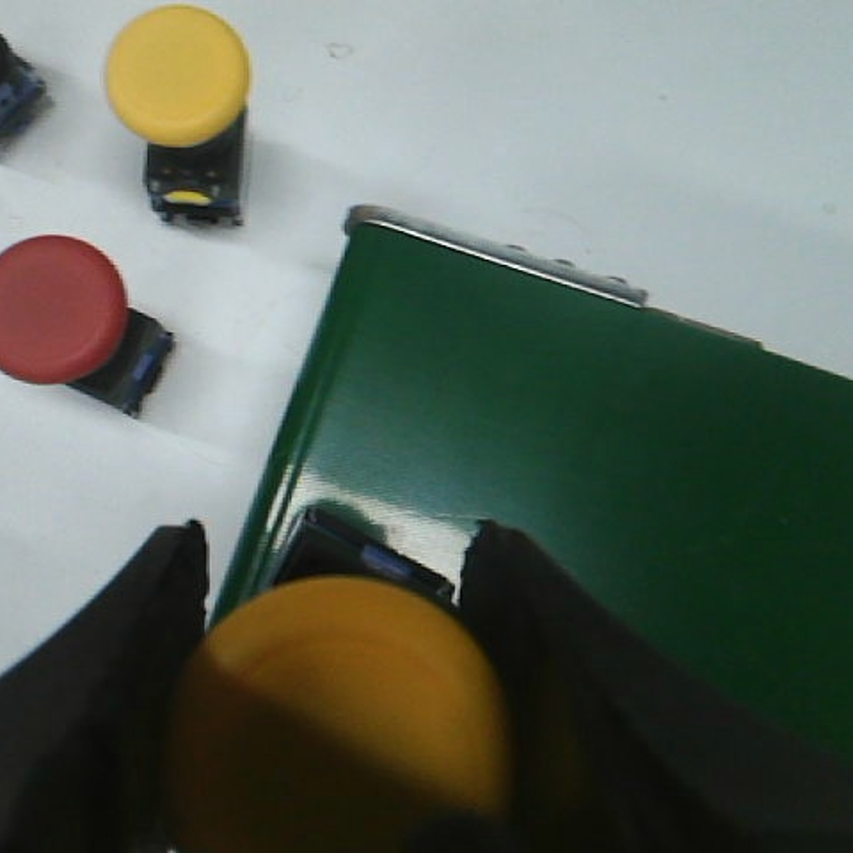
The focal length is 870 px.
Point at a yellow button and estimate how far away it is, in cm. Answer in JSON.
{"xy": [336, 702], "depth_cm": 9.5}
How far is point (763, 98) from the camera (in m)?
0.314
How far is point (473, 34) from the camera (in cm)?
31.6
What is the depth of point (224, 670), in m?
0.099
